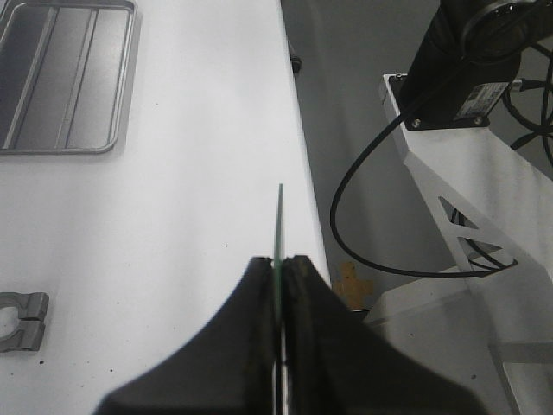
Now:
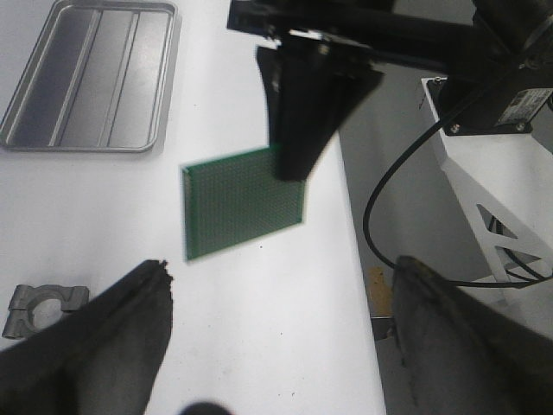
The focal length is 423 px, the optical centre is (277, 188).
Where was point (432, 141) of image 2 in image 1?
[394, 135]
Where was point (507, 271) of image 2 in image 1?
[470, 261]
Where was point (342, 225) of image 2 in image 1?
[308, 221]
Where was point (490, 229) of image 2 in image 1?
[452, 221]
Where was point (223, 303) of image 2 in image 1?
[188, 304]
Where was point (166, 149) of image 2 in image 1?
[127, 149]
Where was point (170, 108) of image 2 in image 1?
[131, 107]
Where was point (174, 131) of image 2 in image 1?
[136, 131]
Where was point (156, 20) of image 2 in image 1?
[116, 17]
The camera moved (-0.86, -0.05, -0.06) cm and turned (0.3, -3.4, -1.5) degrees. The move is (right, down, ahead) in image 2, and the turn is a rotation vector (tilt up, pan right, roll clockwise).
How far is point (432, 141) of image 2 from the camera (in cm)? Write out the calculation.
Match in image 1: (394, 135)
Lens distortion: small
Without the rotation = (394, 135) rotated by (-0.3, 3.4, 1.5) degrees = (423, 140)
Shift in x = 423 − 432 = -9 px, too small to triangulate
Depth by eye ≈ 46.1 cm
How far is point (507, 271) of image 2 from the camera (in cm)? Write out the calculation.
Match in image 1: (470, 261)
Lens distortion: small
Without the rotation = (470, 261) rotated by (-0.3, 3.4, 1.5) degrees = (499, 271)
Shift in x = 499 − 507 = -8 px, too small to triangulate
Depth by eye ≈ 52.0 cm
